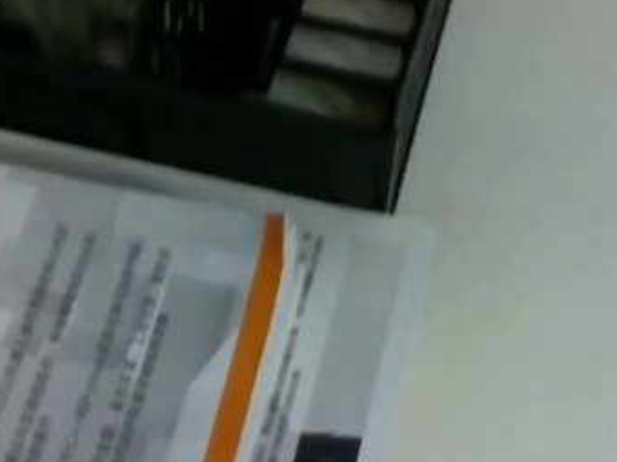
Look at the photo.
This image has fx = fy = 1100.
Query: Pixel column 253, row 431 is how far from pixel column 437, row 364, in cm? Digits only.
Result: 9.3
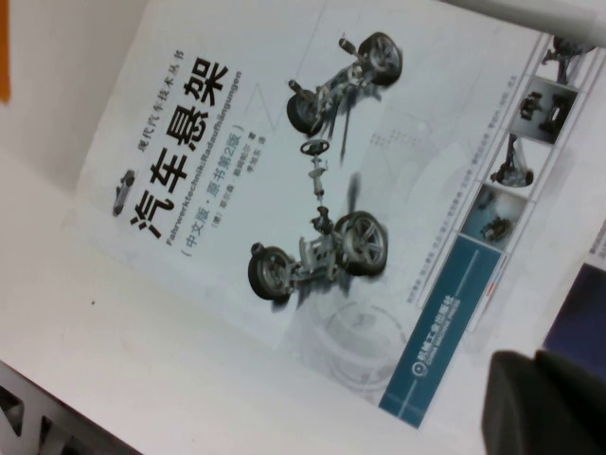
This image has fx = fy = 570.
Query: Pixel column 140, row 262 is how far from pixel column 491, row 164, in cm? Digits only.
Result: 19.9
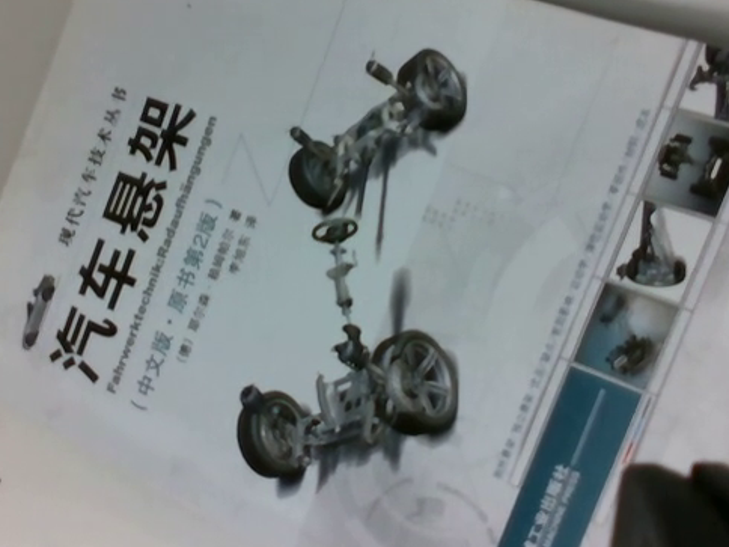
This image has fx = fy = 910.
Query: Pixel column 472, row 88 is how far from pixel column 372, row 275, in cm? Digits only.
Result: 6.6
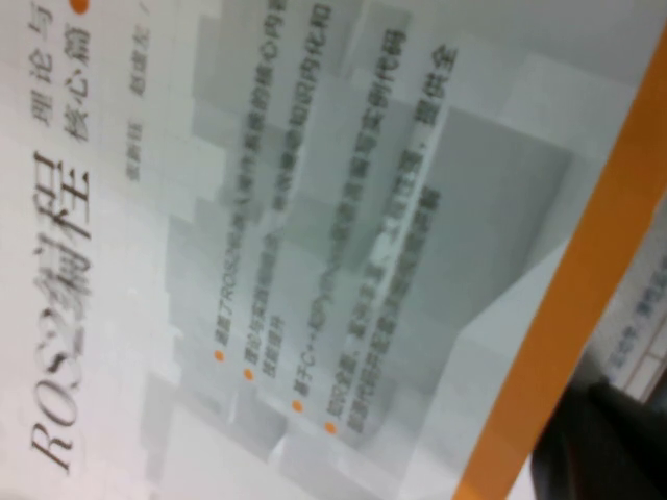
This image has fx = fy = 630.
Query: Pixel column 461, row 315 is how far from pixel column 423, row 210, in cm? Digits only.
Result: 1.9
